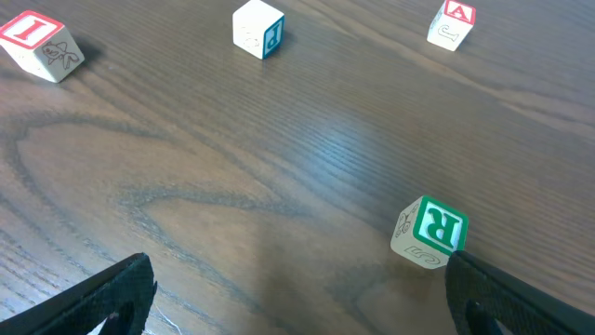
[request] To make the block at (38, 43)'s bounding box enclose the cube at (453, 22) as well, do you extend it on the left or right side?
[reply] Right.
[request] To approach the block at (38, 43), should a gripper at the image's centre head left or right in the picture?
[reply] Left.
[request] Which side edge, right or left, would the cube at (453, 22) leave the frame through if it took the longest horizontal path out?
[reply] Left.
